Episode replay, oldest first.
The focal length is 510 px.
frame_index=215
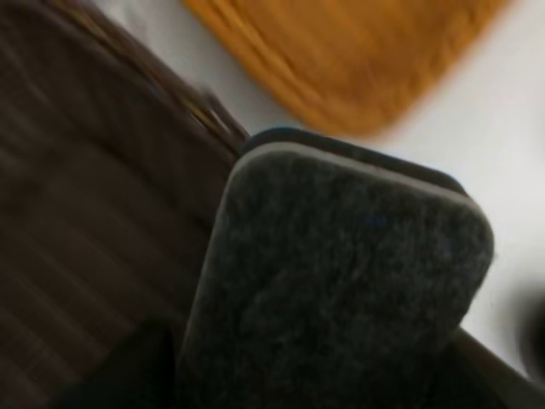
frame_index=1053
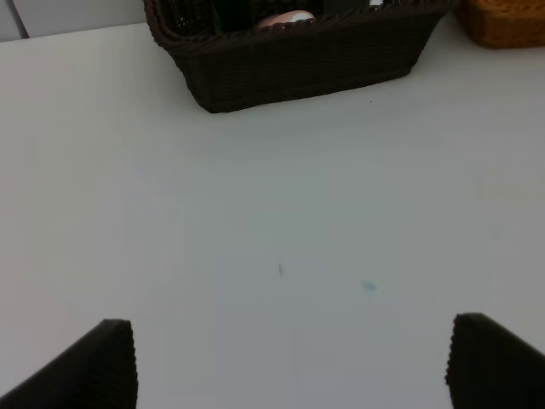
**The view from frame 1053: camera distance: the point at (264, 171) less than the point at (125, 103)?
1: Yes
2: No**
1

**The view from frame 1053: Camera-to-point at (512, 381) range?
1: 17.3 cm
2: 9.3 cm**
2

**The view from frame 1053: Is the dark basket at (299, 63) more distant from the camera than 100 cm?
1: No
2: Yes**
1

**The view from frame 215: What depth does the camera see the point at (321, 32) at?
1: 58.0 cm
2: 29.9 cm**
2

